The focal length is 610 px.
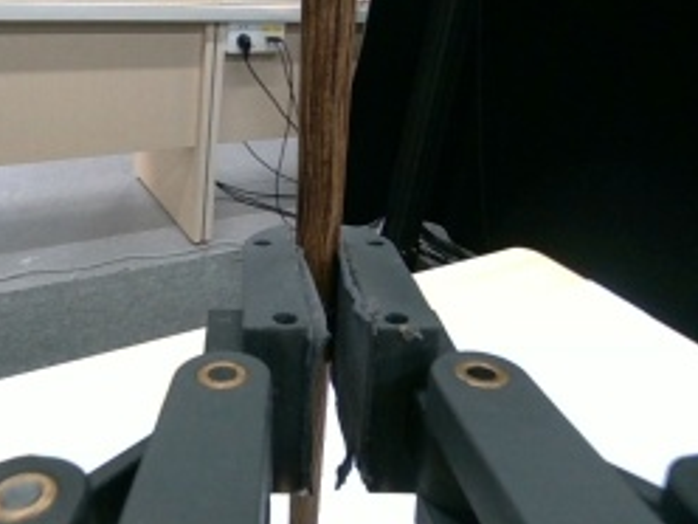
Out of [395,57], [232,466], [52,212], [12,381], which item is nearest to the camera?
[232,466]

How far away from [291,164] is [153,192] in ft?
1.864

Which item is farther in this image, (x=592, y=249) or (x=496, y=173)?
(x=496, y=173)

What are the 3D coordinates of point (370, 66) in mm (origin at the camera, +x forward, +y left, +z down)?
(1528, -49, -490)

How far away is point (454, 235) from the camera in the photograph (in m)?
1.770

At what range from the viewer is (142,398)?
0.422m

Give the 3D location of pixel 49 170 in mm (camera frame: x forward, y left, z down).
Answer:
(2171, 1136, -347)

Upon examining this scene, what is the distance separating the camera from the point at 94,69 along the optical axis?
141.2cm

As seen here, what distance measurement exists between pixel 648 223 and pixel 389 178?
0.662 m

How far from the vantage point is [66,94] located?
1.402 m

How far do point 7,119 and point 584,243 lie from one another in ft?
4.461

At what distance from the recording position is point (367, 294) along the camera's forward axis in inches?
3.44

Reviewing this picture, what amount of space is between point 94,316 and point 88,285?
0.490ft

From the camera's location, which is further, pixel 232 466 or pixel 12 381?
pixel 12 381

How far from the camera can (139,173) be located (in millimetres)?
2210

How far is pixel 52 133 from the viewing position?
1434 millimetres

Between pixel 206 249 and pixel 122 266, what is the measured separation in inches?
10.77

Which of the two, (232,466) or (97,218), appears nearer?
(232,466)

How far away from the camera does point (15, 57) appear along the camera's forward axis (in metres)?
1.284

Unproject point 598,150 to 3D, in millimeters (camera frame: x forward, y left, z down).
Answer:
(1347, -513, -235)

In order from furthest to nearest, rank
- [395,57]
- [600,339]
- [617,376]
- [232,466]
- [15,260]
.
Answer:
[15,260], [395,57], [600,339], [617,376], [232,466]

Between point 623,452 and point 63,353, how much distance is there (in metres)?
1.247

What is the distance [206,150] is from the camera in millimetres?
1727
